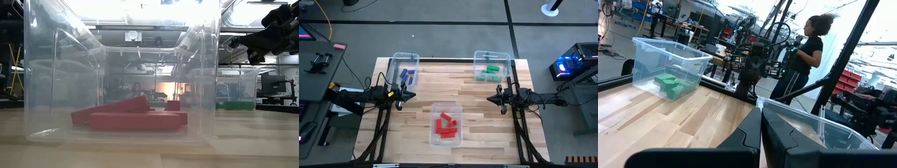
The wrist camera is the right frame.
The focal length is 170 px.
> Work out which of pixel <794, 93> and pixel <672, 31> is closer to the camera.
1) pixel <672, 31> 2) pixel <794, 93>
2
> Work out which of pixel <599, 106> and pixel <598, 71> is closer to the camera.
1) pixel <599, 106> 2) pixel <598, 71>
1
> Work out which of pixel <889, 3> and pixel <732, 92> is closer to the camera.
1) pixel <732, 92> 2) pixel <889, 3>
1
